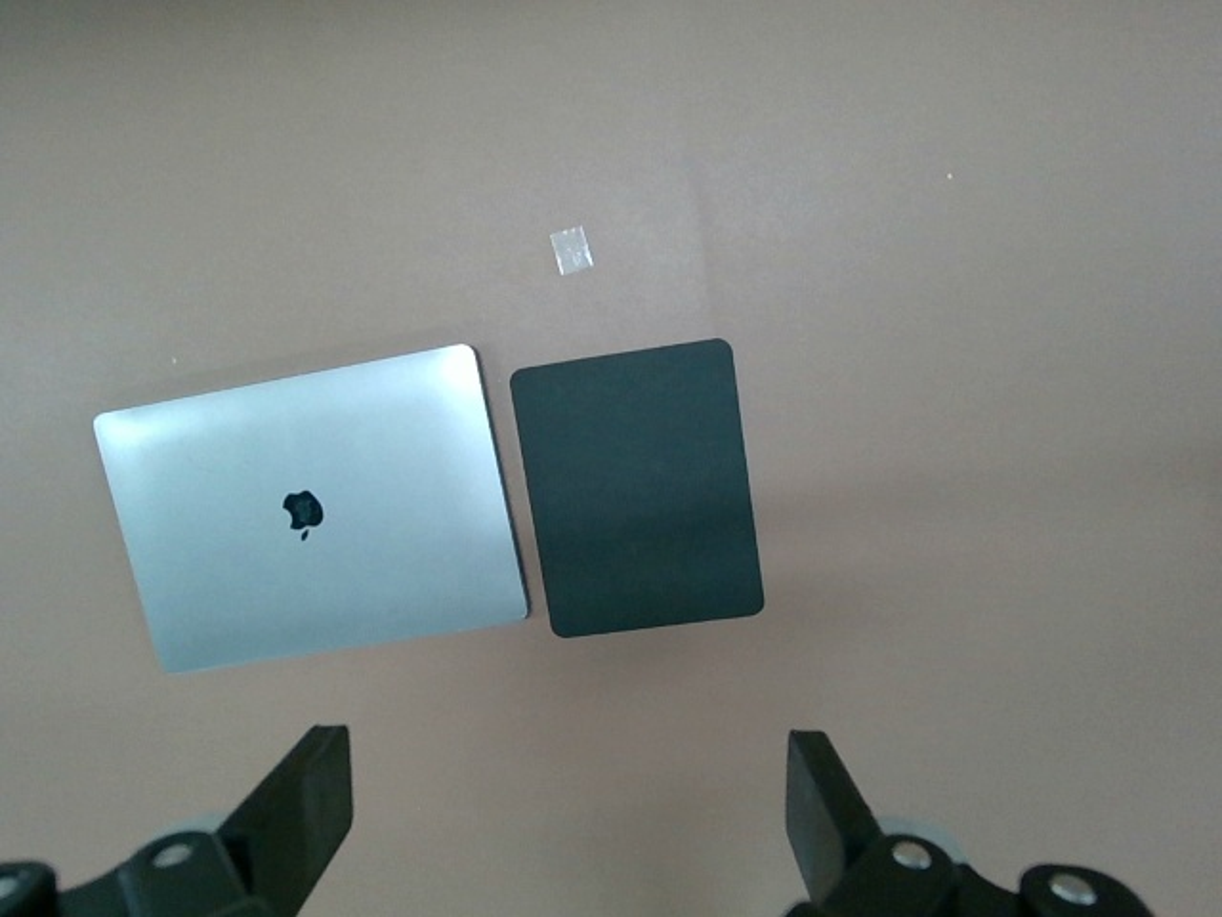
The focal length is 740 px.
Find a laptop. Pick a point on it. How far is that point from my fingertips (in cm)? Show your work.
Where the fingertips would meet: pixel (570, 746), depth ≈ 16.4 cm
Laptop: pixel (319, 511), depth ≈ 56.0 cm
Ahead = object depth - fingertip depth = 56.0 - 16.4 = 39.6 cm
Right of the fingertips ≈ -21.5 cm
Down from the fingertips ≈ -2.9 cm
Distance = √(ahead² + right² + down²) = √(39.6² + (-21.5)² + (-2.9)²) = 45.2 cm
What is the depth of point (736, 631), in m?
0.560
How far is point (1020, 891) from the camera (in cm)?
9.8
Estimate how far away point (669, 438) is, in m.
0.540
